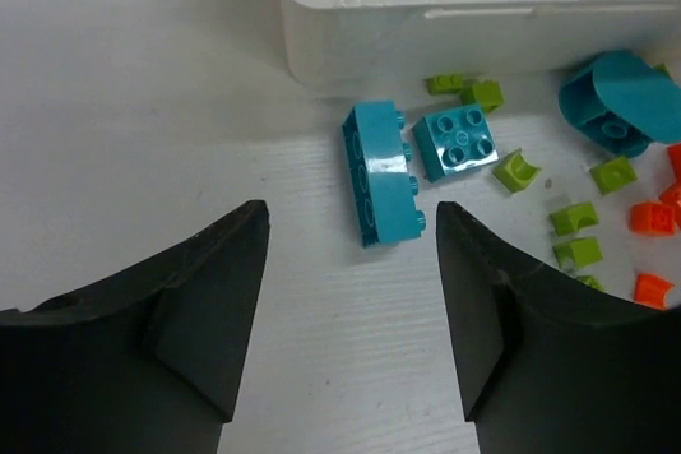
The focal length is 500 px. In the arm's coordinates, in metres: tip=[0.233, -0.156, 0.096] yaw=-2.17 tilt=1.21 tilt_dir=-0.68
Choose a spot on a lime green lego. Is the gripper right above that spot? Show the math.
Lime green lego: pixel (515, 172)
Going straight down, the gripper lands at: (321, 250)
Offset right in the image ≈ 0.098 m
Offset up in the image ≈ 0.041 m
Image right, in the arm's axes = (cos(yaw), sin(yaw)) = (cos(-2.17), sin(-2.17)) = (-0.564, -0.826)
Image up, in the arm's axes = (-sin(yaw), cos(yaw)) = (0.826, -0.564)
Move = offset right × image right + offset up × image up = 0.098 × (-0.564, -0.826) + 0.041 × (0.826, -0.564) = (-0.021, -0.104) m
New position = tip + move = (0.233, -0.156) + (-0.021, -0.104) = (0.212, -0.260) m
Distance to move = √((-0.021)² + (-0.104)²) = 0.106 m
Lined up (within 0.02 m)? 0.106 ≥ 0.02, so no
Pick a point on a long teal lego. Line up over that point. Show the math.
Long teal lego: pixel (384, 189)
Going straight down, the gripper lands at: (321, 250)
Offset right in the image ≈ 0.023 m
Offset up in the image ≈ 0.023 m
Image right, in the arm's axes = (cos(yaw), sin(yaw)) = (cos(-2.17), sin(-2.17)) = (-0.564, -0.826)
Image up, in the arm's axes = (-sin(yaw), cos(yaw)) = (0.826, -0.564)
Move = offset right × image right + offset up × image up = 0.023 × (-0.564, -0.826) + 0.023 × (0.826, -0.564) = (0.006, -0.032) m
New position = tip + move = (0.233, -0.156) + (0.006, -0.032) = (0.239, -0.188) m
Distance to move = √(0.006² + (-0.032)²) = 0.033 m
Lined up before moving (within 0.02 m)? 0.033 ≥ 0.02, so no
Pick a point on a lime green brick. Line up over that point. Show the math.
Lime green brick: pixel (574, 217)
Going straight down, the gripper lands at: (321, 250)
Offset right in the image ≈ 0.127 m
Offset up in the image ≈ 0.019 m
Image right, in the arm's axes = (cos(yaw), sin(yaw)) = (cos(-2.17), sin(-2.17)) = (-0.564, -0.826)
Image up, in the arm's axes = (-sin(yaw), cos(yaw)) = (0.826, -0.564)
Move = offset right × image right + offset up × image up = 0.127 × (-0.564, -0.826) + 0.019 × (0.826, -0.564) = (-0.056, -0.116) m
New position = tip + move = (0.233, -0.156) + (-0.056, -0.116) = (0.177, -0.272) m
Distance to move = √((-0.056)² + (-0.116)²) = 0.129 m
Lined up before moving (within 0.02 m)? 0.129 ≥ 0.02, so no
